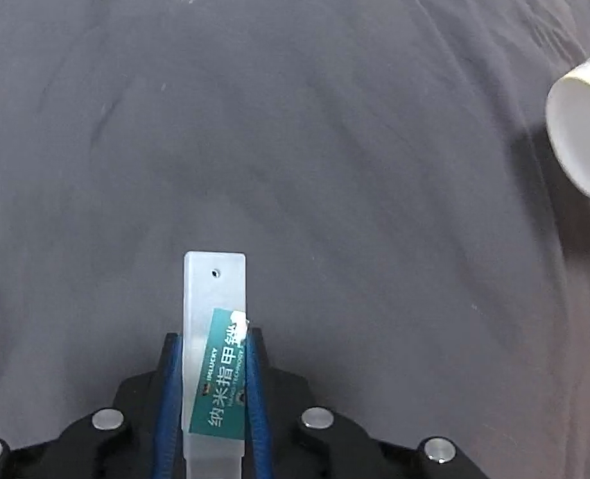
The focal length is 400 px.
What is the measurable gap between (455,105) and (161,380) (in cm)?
17.1

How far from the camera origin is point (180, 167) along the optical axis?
0.136m

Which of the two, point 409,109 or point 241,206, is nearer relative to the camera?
point 241,206

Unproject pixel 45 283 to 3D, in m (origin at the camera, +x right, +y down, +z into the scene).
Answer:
(-0.085, 0.015, 0.116)

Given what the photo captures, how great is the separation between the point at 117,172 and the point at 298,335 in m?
0.087

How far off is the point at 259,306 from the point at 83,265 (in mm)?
63

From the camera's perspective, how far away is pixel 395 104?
6.41 inches

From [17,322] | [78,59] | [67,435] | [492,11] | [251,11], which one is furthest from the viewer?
[492,11]

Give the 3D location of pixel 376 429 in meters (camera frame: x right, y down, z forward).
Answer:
(0.034, 0.071, 0.135)

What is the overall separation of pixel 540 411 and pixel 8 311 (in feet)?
0.787

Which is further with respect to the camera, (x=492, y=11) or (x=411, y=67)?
(x=492, y=11)

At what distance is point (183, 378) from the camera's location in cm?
11.2

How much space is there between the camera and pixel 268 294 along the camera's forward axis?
13.5 centimetres

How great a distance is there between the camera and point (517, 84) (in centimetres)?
19.2

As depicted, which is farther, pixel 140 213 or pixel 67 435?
pixel 140 213

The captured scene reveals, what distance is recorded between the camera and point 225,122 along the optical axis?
0.470 feet

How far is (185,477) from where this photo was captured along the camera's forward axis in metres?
0.114

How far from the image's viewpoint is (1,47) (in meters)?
0.127

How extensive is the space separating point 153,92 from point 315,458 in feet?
0.446

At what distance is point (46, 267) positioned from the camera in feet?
0.384

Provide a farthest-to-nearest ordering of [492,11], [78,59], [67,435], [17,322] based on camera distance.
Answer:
[492,11]
[78,59]
[17,322]
[67,435]

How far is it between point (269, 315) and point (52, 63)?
13.7 cm

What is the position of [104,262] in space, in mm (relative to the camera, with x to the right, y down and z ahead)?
(-64, 8, 123)
